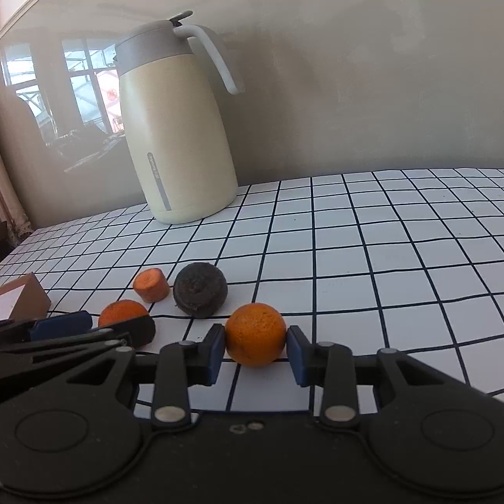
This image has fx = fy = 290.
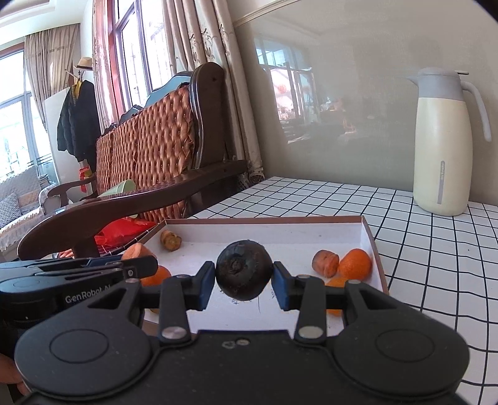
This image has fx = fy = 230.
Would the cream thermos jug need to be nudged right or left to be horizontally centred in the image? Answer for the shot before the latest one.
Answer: Right.
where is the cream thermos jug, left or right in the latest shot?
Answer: Right.
